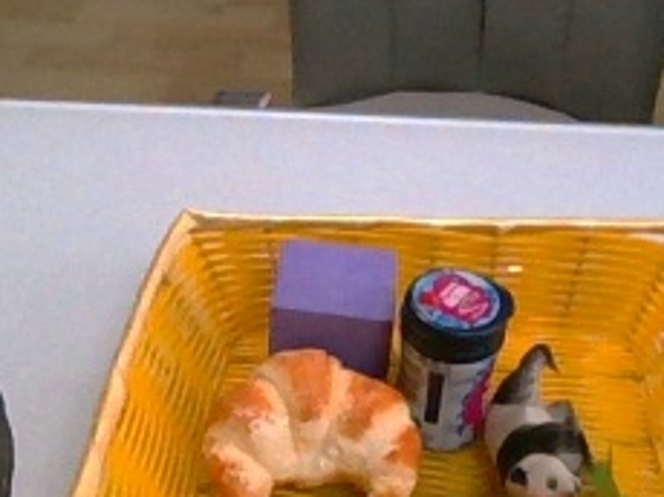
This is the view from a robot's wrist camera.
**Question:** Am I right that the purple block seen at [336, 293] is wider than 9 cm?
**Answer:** no

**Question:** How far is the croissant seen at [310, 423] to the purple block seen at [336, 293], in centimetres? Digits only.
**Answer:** 6.8

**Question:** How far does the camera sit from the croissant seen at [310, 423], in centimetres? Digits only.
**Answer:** 50.6

